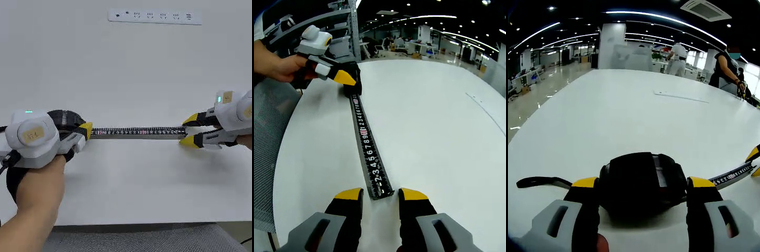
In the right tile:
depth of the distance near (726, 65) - 86 cm
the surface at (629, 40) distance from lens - 513 cm
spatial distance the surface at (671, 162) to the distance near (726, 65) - 156 cm
